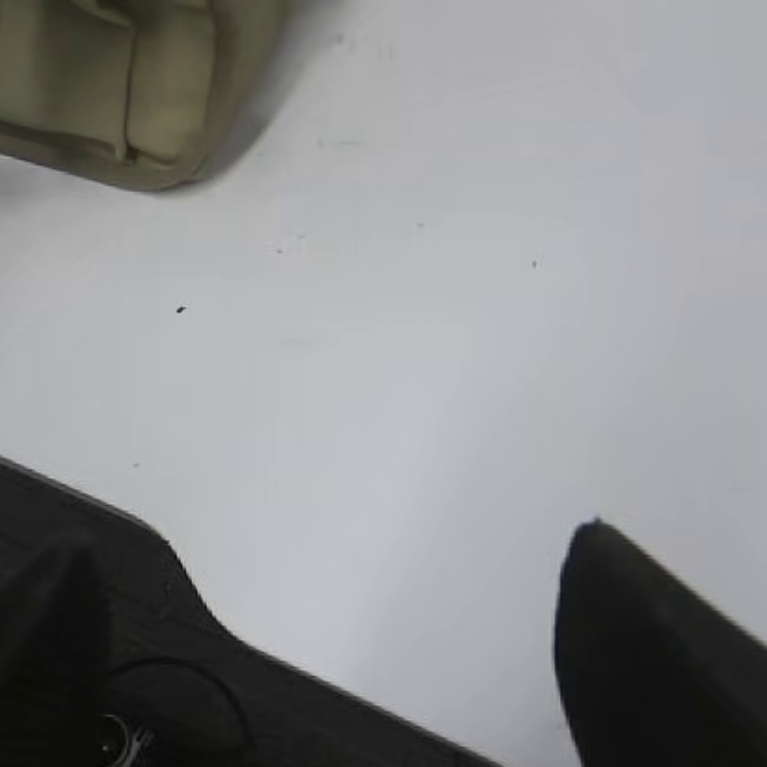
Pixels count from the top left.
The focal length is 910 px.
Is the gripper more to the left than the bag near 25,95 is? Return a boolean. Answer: False
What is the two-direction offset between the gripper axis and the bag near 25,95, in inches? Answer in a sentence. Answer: In the tool frame, pointing the fingers straight at the bag near 25,95 calls for a shift of 4.6 in to the left and 1.5 in up.
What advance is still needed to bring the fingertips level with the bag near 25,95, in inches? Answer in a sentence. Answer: Ignoring sideways offset, the bag near 25,95 is ahead of the fingertips along the approach axis by 11.2 in.
